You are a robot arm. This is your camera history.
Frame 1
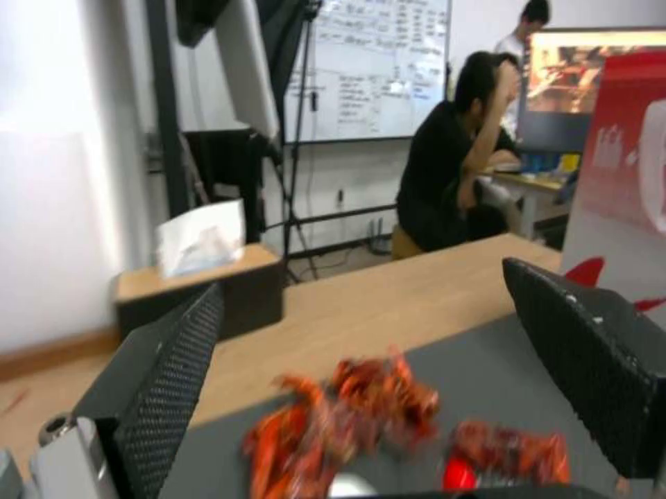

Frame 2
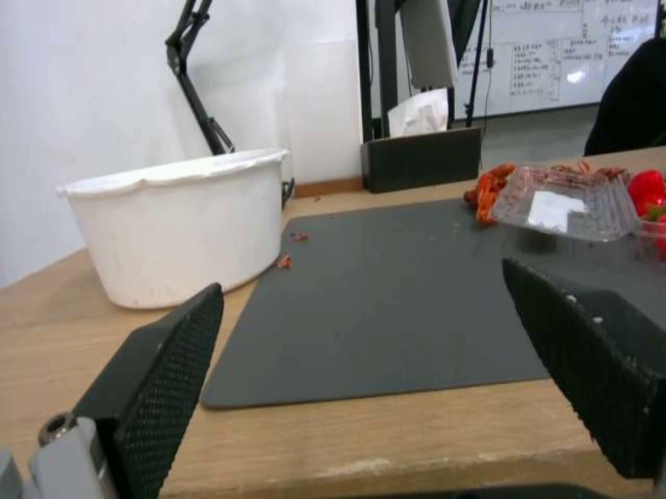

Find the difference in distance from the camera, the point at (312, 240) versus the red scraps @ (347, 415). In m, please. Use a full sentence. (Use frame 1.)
Along the optical axis, the point at (312, 240) is offset behind the red scraps @ (347, 415) by 2.64 m.

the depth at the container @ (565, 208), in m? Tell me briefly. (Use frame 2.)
Measured from the camera, the container @ (565, 208) is 0.36 m away.

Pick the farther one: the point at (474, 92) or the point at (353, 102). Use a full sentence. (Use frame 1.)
Comparing how far the point at (474, 92) and the point at (353, 102) are from the camera, the farther is the point at (353, 102).

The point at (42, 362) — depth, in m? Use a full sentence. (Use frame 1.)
Seen from the camera, the point at (42, 362) lies at a depth of 0.44 m.

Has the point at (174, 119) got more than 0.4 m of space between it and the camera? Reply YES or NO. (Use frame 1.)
YES

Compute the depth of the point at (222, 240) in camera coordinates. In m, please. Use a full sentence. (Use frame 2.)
The camera's distance to the point at (222, 240) comes out to 0.32 m.

